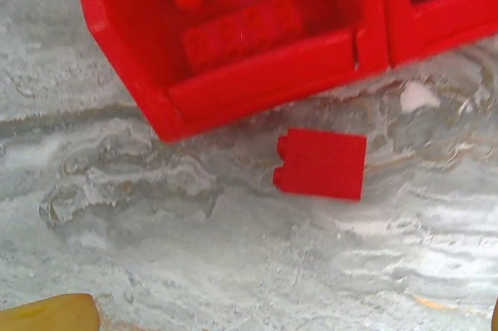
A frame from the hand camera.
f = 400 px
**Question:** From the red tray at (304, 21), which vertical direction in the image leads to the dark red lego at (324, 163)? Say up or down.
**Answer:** down

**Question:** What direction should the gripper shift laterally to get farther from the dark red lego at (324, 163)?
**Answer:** left

